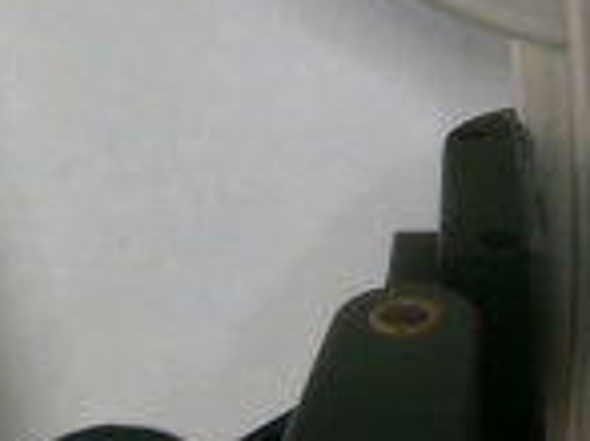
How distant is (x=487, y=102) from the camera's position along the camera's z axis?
10.5 cm

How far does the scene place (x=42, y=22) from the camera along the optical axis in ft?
0.411

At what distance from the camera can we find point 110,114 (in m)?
0.123

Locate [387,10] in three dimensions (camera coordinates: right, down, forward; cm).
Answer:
(1.2, -2.7, 11.3)

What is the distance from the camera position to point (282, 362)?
11.6cm

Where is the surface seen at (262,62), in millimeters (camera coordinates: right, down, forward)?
(-3, -20, 119)

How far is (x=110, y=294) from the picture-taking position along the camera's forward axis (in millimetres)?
121

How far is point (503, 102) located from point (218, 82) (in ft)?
0.123

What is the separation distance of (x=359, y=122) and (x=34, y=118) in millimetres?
42

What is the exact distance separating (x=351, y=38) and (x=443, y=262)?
4.4 centimetres

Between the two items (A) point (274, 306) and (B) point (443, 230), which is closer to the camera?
(B) point (443, 230)

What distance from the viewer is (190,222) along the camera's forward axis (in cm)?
11.9

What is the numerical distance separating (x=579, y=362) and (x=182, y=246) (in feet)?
0.174

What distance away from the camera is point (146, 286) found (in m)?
0.120

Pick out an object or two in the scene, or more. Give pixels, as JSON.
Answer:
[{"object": "hanger", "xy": [559, 30]}]

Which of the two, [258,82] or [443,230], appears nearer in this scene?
[443,230]

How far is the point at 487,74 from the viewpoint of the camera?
105 mm
